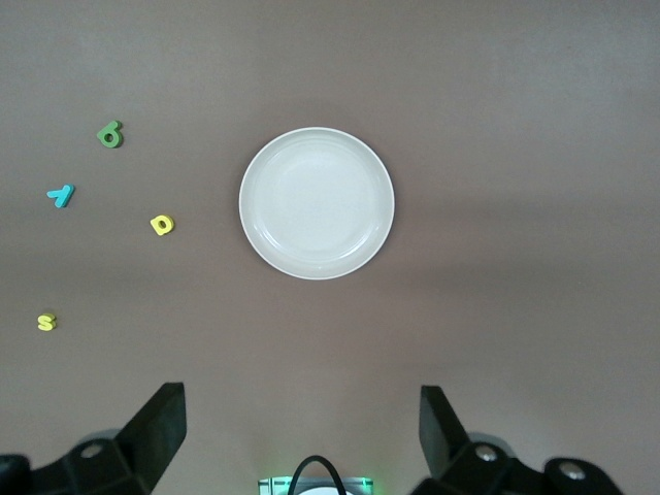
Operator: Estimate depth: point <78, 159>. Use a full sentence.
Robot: The distance from the camera to point <78, 159> is 513 millimeters.
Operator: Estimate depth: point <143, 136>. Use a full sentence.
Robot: The distance from the camera to point <143, 136> is 505 millimeters.
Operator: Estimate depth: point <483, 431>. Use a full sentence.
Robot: The distance from the camera to point <483, 431> is 649 millimeters.
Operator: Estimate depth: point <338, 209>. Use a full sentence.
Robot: The distance from the camera to point <338, 209> is 533 millimeters.
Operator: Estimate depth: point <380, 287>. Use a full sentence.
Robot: The distance from the camera to point <380, 287> is 570 millimeters.
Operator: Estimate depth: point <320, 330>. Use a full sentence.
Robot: The distance from the camera to point <320, 330> is 590 millimeters.
